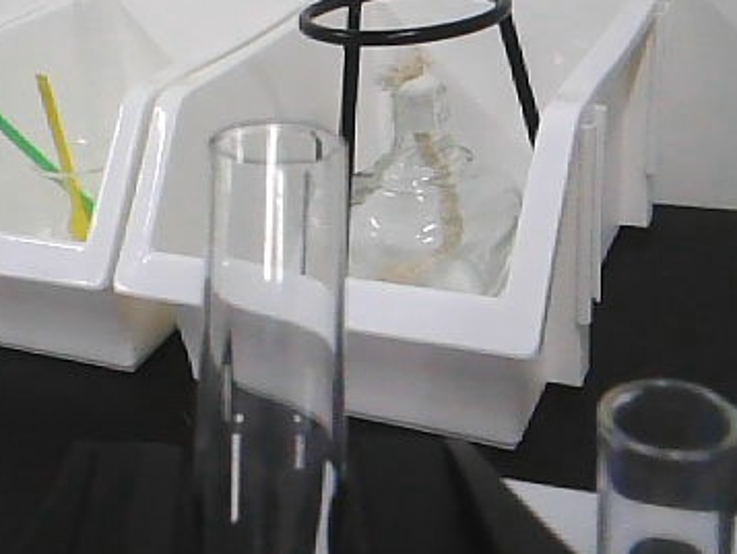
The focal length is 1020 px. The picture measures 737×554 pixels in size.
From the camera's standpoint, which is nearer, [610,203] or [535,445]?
[535,445]

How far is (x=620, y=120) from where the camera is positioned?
0.438 meters

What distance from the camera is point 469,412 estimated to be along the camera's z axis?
350 mm

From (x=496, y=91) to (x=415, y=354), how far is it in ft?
0.497

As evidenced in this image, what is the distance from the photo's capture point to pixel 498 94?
17.50 inches

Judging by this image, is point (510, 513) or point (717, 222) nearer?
point (510, 513)

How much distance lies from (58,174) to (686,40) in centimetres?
29.4

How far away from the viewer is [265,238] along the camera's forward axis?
0.377 feet

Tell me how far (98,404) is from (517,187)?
19.1cm

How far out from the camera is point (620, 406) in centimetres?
18.5

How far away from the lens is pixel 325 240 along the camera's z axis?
11.8 centimetres

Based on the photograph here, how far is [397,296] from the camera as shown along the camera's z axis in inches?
12.75

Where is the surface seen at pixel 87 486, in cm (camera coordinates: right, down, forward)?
(-2.7, 2.0, 9.6)

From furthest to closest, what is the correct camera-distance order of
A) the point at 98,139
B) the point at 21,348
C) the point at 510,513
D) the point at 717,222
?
1. the point at 98,139
2. the point at 717,222
3. the point at 21,348
4. the point at 510,513

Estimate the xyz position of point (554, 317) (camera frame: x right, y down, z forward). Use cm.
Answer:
(6.1, 1.4, 34.9)

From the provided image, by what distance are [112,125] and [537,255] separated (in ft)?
1.120

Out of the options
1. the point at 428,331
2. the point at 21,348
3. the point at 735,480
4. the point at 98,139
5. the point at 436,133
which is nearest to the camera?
the point at 735,480

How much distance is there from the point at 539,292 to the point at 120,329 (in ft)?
0.587

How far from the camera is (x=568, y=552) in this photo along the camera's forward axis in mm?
89

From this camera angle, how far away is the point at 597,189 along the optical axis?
363mm

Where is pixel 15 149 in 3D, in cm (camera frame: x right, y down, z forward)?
(-18.1, -6.5, 50.8)

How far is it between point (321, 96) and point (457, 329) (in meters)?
0.199

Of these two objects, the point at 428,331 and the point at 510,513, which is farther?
the point at 428,331
